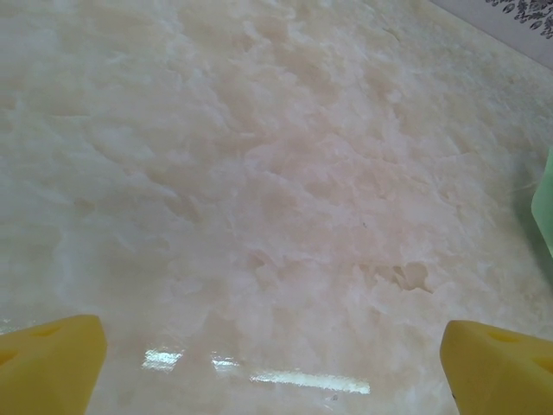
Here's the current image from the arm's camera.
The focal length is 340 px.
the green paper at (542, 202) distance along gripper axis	27.1 cm
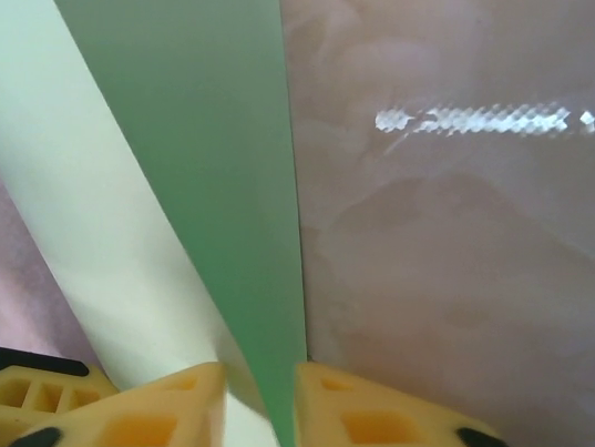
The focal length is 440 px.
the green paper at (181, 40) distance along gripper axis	3.3 cm
